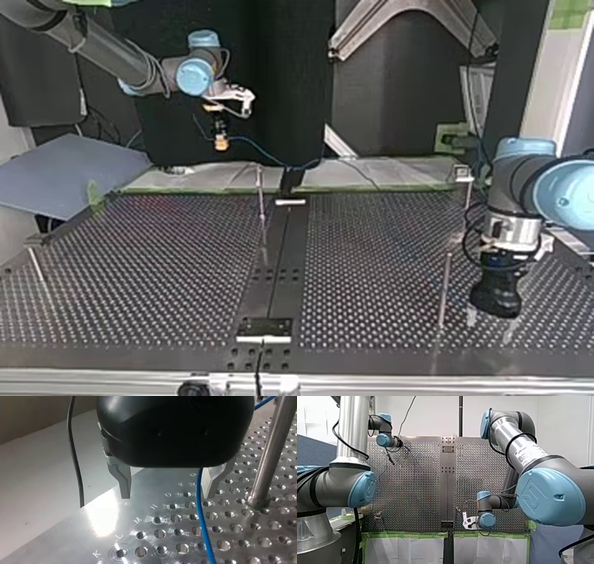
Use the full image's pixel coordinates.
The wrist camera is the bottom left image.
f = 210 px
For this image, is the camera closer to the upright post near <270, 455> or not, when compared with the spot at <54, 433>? Yes
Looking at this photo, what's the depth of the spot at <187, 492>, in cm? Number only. 19.4
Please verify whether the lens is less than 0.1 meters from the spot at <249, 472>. No
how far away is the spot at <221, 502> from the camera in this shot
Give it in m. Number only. 0.182
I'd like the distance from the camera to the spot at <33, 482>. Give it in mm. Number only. 1413
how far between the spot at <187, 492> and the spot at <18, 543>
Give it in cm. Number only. 109.4
